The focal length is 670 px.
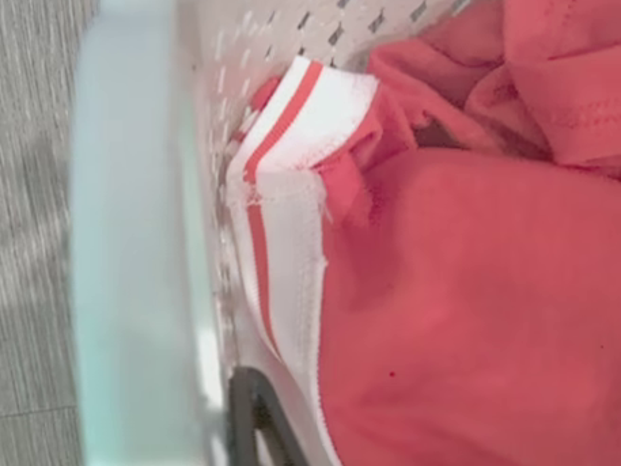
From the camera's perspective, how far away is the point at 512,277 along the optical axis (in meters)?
0.179

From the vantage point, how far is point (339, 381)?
0.518 ft

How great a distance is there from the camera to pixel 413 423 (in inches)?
6.39

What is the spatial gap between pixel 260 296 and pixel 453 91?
82 mm

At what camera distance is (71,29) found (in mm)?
241

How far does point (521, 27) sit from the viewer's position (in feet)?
0.602

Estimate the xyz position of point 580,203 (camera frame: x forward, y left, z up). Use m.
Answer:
(0.182, -0.068, 0.007)

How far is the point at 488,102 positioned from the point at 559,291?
0.053 meters

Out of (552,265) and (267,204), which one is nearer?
(267,204)

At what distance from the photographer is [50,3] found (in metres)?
0.238

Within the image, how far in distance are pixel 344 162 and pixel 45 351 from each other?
13.5cm

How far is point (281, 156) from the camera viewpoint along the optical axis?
6.68 inches

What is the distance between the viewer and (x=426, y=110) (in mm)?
187

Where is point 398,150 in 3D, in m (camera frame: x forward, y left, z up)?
(0.186, -0.023, 0.022)

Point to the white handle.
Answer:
(135, 245)

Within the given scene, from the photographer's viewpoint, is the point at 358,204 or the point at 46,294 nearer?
the point at 358,204

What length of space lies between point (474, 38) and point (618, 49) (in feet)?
0.113

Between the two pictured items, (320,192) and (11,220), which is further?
(11,220)
